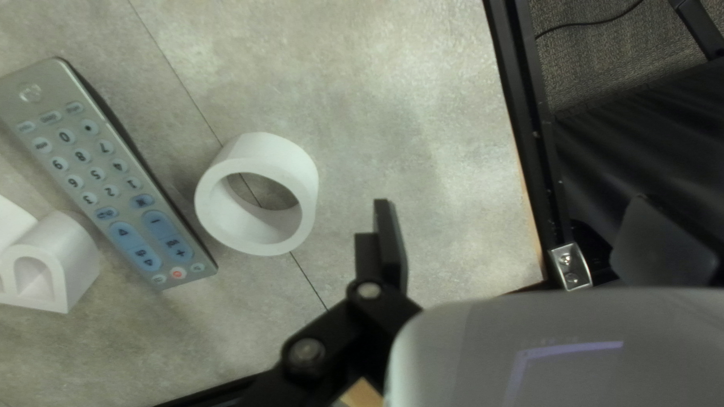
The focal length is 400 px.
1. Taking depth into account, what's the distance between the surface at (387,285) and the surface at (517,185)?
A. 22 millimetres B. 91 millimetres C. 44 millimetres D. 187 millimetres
D
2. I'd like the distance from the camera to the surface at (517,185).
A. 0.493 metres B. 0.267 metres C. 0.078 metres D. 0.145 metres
B
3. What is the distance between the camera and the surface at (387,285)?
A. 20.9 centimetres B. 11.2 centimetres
B
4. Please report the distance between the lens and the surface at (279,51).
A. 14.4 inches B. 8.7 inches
B
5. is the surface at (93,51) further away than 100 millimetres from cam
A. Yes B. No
A
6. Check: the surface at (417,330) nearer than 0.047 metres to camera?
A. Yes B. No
B
